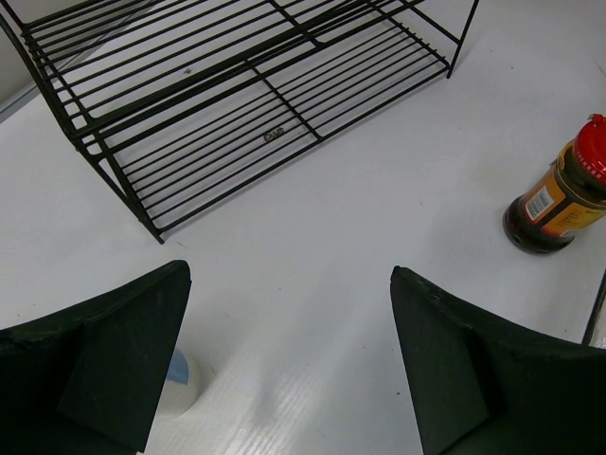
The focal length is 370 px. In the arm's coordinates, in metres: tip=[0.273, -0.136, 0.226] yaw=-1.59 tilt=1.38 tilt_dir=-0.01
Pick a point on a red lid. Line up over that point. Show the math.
Red lid: at (590, 144)
Where the gripper would land: (305, 362)
Offset right in the image ≈ 0.217 m
Offset up in the image ≈ 0.134 m
Image right, in the arm's axes = (cos(yaw), sin(yaw)) = (cos(-1.59), sin(-1.59)) = (-0.019, -1.000)
Image up, in the arm's axes = (-sin(yaw), cos(yaw)) = (1.000, -0.019)
Move = offset right * image right + offset up * image up = 0.217 * (-0.019, -1.000) + 0.134 * (1.000, -0.019) = (0.130, -0.220) m
Target = tip + move = (0.273, -0.136) + (0.130, -0.220) = (0.403, -0.356) m
Length of the move = sqrt(0.130^2 + (-0.220)^2) = 0.256 m
Lined up before moving (within 0.02 m)? 0.256 >= 0.02, so no
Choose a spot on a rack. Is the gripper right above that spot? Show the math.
Rack: at (206, 120)
Where the gripper would land: (305, 362)
Offset right in the image ≈ -0.126 m
Offset up in the image ≈ 0.288 m
Image right, in the arm's axes = (cos(yaw), sin(yaw)) = (cos(-1.59), sin(-1.59)) = (-0.019, -1.000)
Image up, in the arm's axes = (-sin(yaw), cos(yaw)) = (1.000, -0.019)
Move = offset right * image right + offset up * image up = -0.126 * (-0.019, -1.000) + 0.288 * (1.000, -0.019) = (0.290, 0.121) m
Target = tip + move = (0.273, -0.136) + (0.290, 0.121) = (0.563, -0.015) m
Length of the move = sqrt(0.290^2 + 0.121^2) = 0.314 m
Lined up (within 0.02 m)? 0.314 >= 0.02, so no
